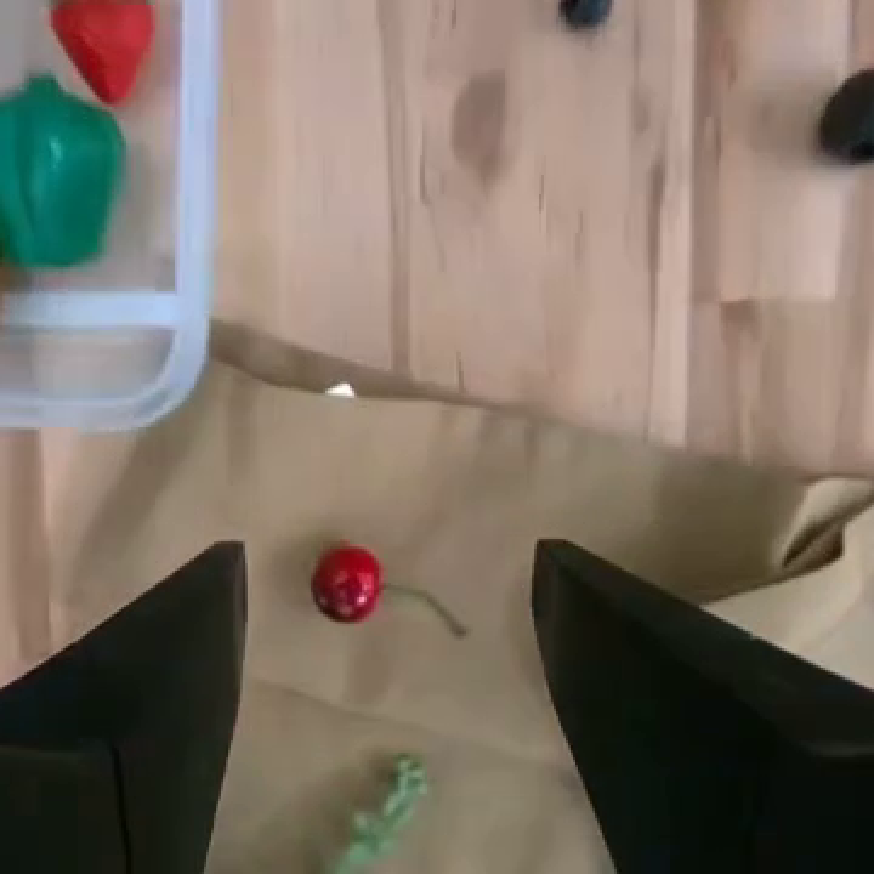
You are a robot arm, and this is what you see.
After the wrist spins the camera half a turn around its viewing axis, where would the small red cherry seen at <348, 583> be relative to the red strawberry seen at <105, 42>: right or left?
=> left
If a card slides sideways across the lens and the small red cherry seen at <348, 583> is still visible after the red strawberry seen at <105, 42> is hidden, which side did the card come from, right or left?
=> left
